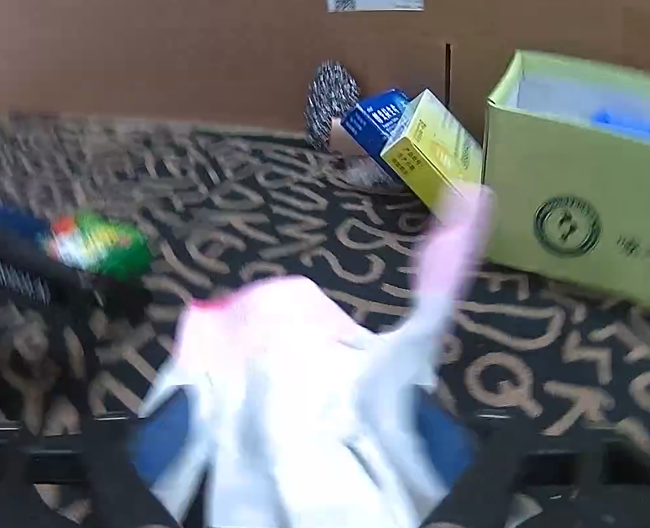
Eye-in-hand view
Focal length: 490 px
- camera-to-point (454,1) distance: 33 centimetres
- camera-to-point (275,262) distance: 27 centimetres
- camera-to-point (258,221) distance: 31 centimetres
- camera-to-point (170,421) distance: 10 centimetres
- camera-to-point (520,325) distance: 22 centimetres
- camera-to-point (81,176) distance: 39 centimetres
- point (501,199) depth value: 23 centimetres
